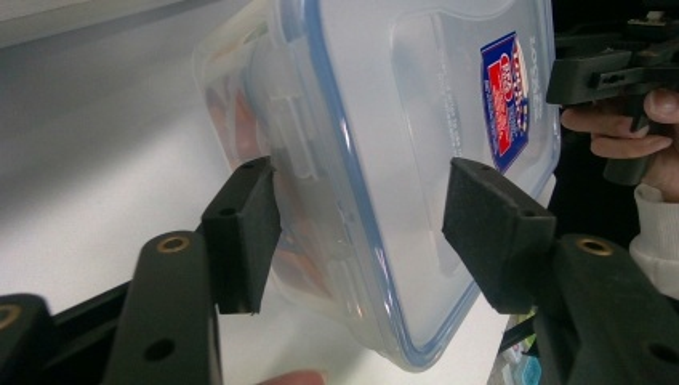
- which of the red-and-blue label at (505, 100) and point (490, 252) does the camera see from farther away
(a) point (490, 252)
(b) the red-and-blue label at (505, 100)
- (b)
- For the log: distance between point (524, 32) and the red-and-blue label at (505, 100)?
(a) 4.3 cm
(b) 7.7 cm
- (a)
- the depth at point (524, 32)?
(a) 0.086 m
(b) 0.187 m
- (b)
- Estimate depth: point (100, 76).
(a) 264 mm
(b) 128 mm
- (b)
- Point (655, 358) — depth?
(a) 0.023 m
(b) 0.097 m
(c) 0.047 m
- (c)
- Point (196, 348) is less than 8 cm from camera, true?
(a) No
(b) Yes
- (b)
